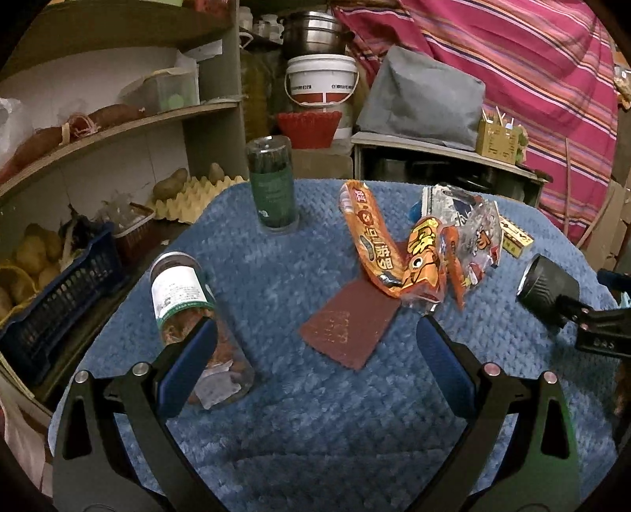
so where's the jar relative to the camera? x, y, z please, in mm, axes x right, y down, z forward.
(-106, 33, 169)
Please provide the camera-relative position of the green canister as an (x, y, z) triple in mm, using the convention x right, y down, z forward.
(-51, -80, 285)
